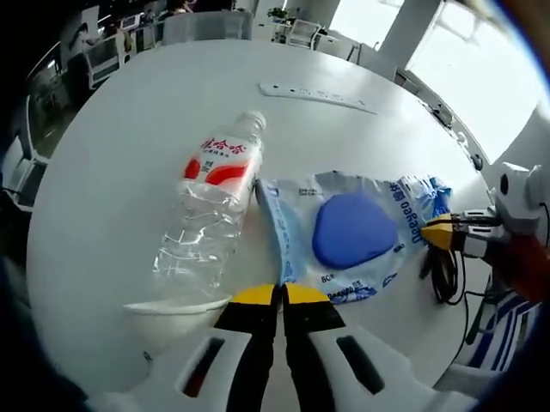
Of the flat plastic pouch near <344, 236> and the white paper cup near <175, 312>, the shallower in depth is the white paper cup.
Of the spot at pixel <406, 150> and the spot at pixel <415, 310>, the shallower in depth is the spot at pixel <415, 310>.
Of the spot at pixel <305, 251> and the spot at pixel <178, 132>, the shallower in depth is the spot at pixel <305, 251>.
Of the spot at pixel <336, 189> and the spot at pixel <376, 130>, the shallower in depth is the spot at pixel <336, 189>.
The camera sees the spot at pixel <257, 267> at a depth of 14.0 cm.
The vector from the white paper cup near <175, 312> to the flat plastic pouch near <344, 236> has a length of 16.0 cm.
